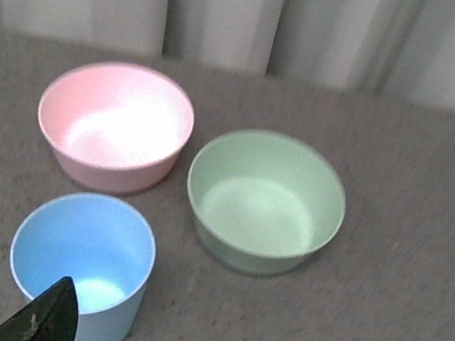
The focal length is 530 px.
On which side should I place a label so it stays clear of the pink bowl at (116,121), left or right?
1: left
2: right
2
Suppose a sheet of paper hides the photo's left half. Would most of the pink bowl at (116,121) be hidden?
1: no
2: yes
2
